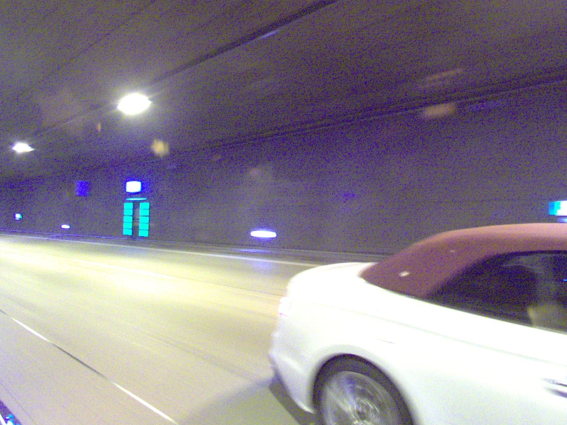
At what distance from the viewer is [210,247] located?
55.1 ft

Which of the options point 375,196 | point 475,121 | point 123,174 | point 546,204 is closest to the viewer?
point 546,204

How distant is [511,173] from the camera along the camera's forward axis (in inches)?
355

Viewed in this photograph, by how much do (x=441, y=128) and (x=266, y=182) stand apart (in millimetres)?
6751

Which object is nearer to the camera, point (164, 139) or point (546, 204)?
point (546, 204)

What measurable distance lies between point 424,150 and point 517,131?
2.28m

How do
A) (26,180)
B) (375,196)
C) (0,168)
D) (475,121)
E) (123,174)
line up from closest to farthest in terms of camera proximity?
(475,121) < (375,196) < (123,174) < (0,168) < (26,180)

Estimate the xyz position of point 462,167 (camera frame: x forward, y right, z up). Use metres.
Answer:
(9.77, 4.59, 1.13)

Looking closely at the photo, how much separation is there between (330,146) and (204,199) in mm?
6956

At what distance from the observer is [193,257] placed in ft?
48.5

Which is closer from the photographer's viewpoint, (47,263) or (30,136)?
(47,263)

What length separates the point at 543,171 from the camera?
28.1 feet

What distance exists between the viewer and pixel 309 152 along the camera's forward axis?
43.7 ft

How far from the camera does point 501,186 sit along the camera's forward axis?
9.13m

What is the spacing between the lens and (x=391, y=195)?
11.1 meters

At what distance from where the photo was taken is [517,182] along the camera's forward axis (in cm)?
891

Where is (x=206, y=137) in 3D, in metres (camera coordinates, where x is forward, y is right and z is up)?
(15.91, -3.14, 2.98)

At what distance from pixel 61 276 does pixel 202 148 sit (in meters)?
8.23

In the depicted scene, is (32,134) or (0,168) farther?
(0,168)

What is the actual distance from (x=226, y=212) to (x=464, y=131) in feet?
32.0

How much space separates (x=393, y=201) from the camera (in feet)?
36.5

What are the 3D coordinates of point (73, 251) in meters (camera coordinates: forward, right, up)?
(18.44, -9.73, -1.75)

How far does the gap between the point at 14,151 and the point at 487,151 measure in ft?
67.6
